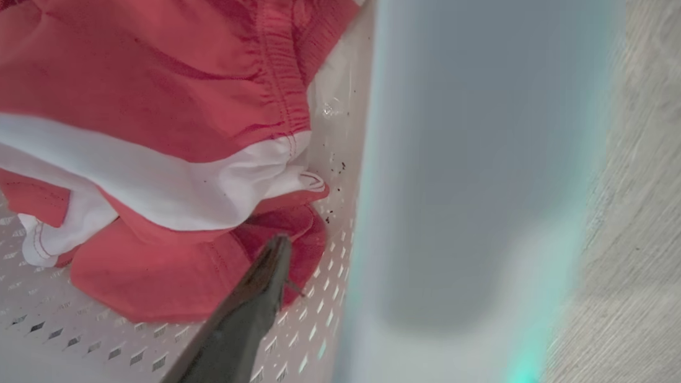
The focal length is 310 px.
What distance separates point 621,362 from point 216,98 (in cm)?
32.2

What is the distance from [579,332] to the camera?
0.208 meters

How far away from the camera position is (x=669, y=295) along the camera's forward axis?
0.181 m

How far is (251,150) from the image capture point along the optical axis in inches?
5.78

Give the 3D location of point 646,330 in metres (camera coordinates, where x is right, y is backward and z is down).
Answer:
(0.210, -0.195, 0.095)

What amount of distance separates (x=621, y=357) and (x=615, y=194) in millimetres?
138

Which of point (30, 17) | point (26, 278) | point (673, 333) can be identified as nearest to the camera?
point (30, 17)

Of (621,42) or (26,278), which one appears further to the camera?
(26,278)

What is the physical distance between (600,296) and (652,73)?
139 millimetres

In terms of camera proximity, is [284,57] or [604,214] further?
[604,214]

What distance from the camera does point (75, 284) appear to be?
0.169 m

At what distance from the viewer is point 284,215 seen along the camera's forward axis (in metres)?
0.178

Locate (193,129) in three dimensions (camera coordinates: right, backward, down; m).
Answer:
(-0.065, -0.134, -0.027)

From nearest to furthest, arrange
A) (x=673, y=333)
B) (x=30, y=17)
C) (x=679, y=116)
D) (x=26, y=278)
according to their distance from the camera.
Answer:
(x=30, y=17), (x=679, y=116), (x=26, y=278), (x=673, y=333)

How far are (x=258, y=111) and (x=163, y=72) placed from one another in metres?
0.041

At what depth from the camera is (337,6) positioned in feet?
0.456

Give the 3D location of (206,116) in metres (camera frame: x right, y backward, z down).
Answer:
(-0.061, -0.138, -0.034)

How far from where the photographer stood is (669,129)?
0.146 m

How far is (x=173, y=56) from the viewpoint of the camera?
12.6cm

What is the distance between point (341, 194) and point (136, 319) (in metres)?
0.130

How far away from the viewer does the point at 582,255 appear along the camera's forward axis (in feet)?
0.603

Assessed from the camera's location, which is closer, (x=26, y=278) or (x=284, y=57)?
(x=284, y=57)

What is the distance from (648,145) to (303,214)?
0.191 meters
